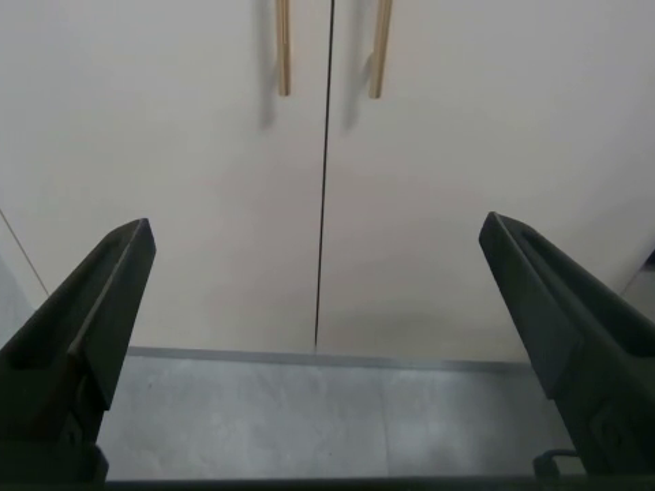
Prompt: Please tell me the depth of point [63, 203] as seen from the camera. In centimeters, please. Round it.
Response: About 50 cm.

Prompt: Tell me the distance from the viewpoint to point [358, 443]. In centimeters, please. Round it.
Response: About 72 cm.

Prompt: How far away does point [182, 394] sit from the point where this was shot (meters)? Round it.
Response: About 0.75 m.

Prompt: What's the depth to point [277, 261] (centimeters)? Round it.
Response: About 58 cm.

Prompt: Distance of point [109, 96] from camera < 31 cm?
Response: Nope.

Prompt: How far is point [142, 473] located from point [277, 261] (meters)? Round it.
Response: About 0.42 m.

